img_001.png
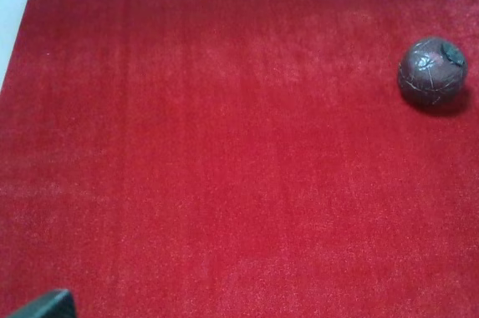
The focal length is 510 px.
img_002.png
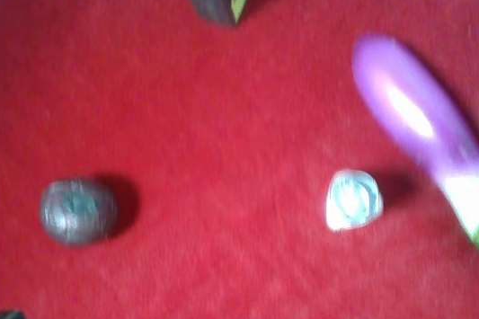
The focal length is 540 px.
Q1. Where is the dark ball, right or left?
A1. left

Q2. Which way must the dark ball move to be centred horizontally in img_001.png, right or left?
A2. left

